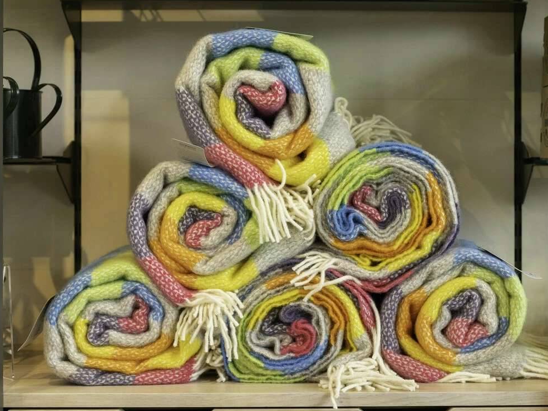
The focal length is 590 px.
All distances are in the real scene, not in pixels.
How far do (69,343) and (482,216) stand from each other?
2.61 ft

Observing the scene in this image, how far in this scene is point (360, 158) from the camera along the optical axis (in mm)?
912

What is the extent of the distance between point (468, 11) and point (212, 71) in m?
0.58

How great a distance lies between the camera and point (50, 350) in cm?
87

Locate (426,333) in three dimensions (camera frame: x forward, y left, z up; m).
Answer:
(0.87, -0.23, -0.19)

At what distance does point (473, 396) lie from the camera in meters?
0.84

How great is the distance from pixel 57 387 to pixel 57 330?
0.28 feet

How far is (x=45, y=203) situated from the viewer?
118 centimetres

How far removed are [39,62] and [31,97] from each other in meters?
0.08

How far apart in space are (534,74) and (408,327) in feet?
1.94

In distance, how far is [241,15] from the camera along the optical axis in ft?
3.80

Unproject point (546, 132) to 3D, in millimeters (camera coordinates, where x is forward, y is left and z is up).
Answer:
(1051, -486, 130)

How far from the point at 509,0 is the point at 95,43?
81 cm

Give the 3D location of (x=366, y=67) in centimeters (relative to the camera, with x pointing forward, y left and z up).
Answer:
(117, -18, 27)

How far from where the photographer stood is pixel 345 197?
0.89 metres

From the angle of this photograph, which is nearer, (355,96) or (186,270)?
(186,270)

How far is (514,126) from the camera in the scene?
117cm

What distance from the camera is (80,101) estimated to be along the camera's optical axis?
3.85 ft

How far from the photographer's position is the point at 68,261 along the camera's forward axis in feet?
3.89

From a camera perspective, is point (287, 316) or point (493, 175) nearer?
point (287, 316)
